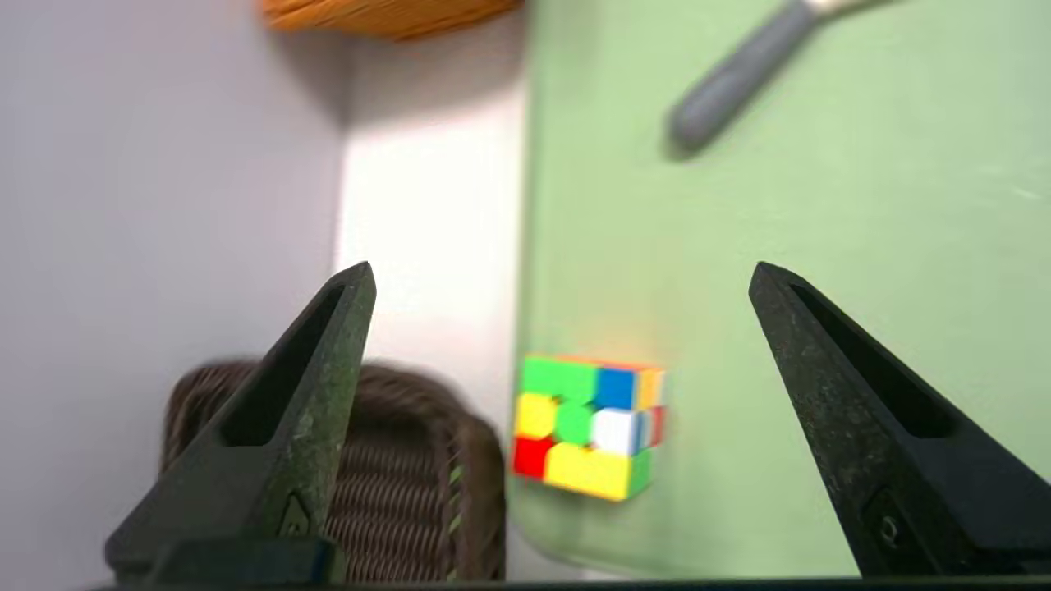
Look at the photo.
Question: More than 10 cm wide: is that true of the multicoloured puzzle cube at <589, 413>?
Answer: nope

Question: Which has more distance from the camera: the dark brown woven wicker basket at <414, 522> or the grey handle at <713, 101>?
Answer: The dark brown woven wicker basket is further.

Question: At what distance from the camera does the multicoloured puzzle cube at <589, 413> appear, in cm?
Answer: That's 23.4 cm.

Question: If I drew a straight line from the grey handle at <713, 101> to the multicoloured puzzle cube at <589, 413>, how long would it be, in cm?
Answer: Close to 16.3 cm.

